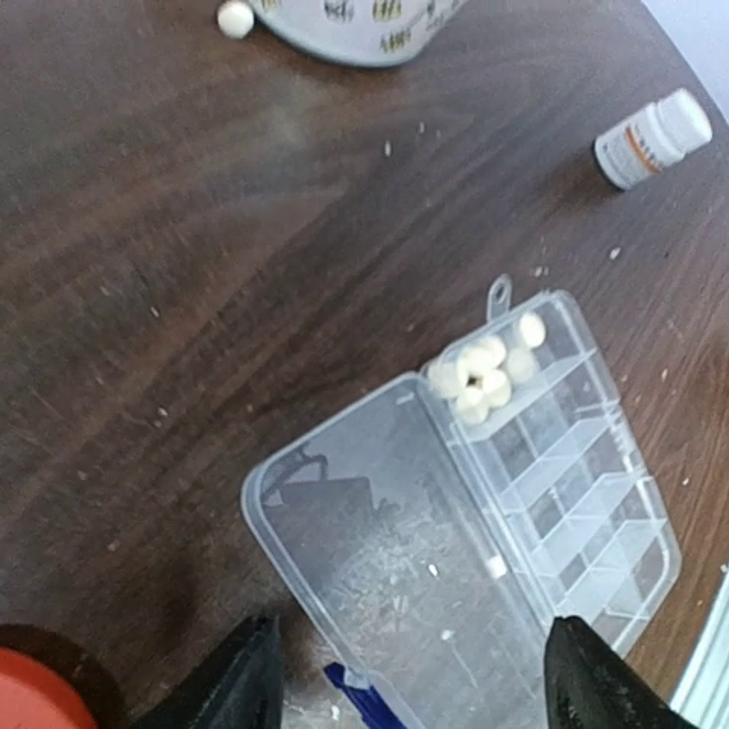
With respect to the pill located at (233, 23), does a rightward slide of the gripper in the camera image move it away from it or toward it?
away from it

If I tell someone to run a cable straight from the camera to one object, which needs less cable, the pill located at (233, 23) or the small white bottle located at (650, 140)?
the pill

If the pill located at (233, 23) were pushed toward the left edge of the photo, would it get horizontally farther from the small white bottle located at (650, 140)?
yes

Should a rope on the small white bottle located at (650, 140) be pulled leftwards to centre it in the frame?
yes

